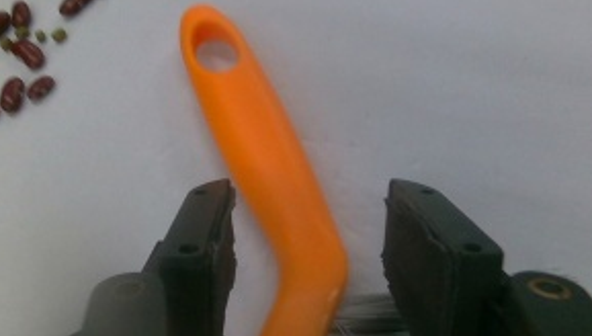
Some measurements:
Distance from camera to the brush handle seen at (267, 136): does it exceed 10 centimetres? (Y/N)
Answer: Y
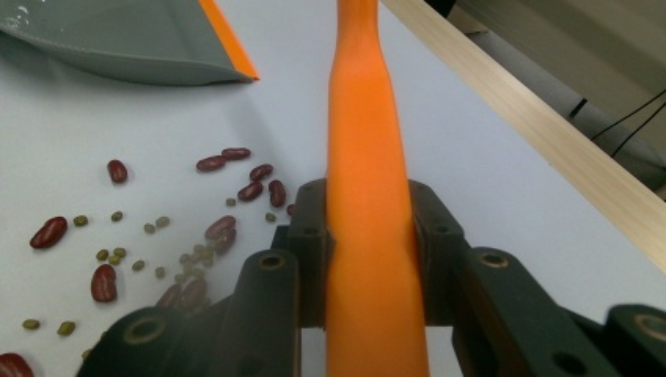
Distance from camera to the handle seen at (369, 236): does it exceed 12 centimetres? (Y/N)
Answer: N
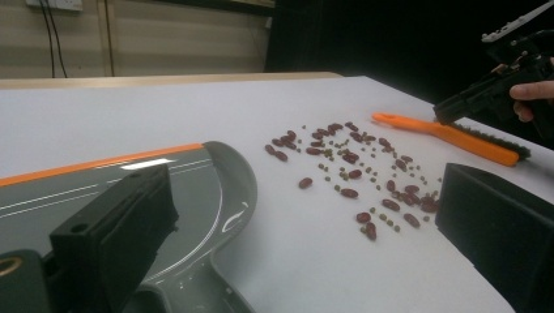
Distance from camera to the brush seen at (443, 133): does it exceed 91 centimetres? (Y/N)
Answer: N
